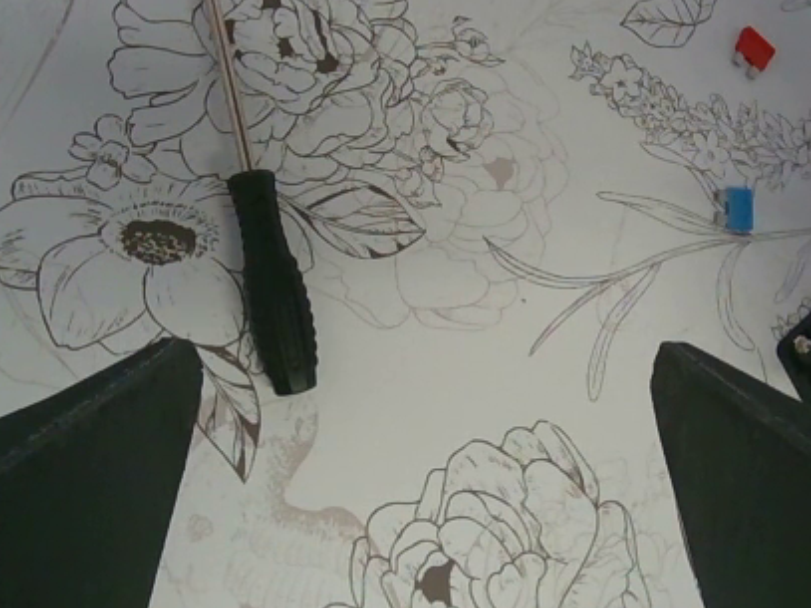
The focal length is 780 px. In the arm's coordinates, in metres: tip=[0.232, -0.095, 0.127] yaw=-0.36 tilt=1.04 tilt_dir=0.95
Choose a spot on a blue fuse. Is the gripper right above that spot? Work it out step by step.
Blue fuse: pixel (740, 200)
Going straight down, the gripper lands at: (280, 353)
Offset right in the image ≈ 0.207 m
Offset up in the image ≈ 0.065 m
Image right, in the arm's axes = (cos(yaw), sin(yaw)) = (cos(-0.36), sin(-0.36)) = (0.936, -0.352)
Image up, in the arm's axes = (-sin(yaw), cos(yaw)) = (0.352, 0.936)
Move = offset right * image right + offset up * image up = 0.207 * (0.936, -0.352) + 0.065 * (0.352, 0.936) = (0.217, -0.012) m
New position = tip + move = (0.232, -0.095) + (0.217, -0.012) = (0.449, -0.107) m
Length of the move = sqrt(0.217^2 + (-0.012)^2) = 0.217 m
Lined up (within 0.02 m)? 0.217 >= 0.02, so no
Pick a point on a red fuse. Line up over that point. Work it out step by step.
Red fuse: pixel (754, 54)
Going straight down, the gripper lands at: (280, 353)
Offset right in the image ≈ 0.220 m
Offset up in the image ≈ 0.135 m
Image right, in the arm's axes = (cos(yaw), sin(yaw)) = (cos(-0.36), sin(-0.36)) = (0.936, -0.352)
Image up, in the arm's axes = (-sin(yaw), cos(yaw)) = (0.352, 0.936)
Move = offset right * image right + offset up * image up = 0.220 * (0.936, -0.352) + 0.135 * (0.352, 0.936) = (0.253, 0.049) m
New position = tip + move = (0.232, -0.095) + (0.253, 0.049) = (0.485, -0.046) m
Length of the move = sqrt(0.253^2 + 0.049^2) = 0.258 m
Lined up before the move (within 0.02 m)? 0.258 >= 0.02, so no
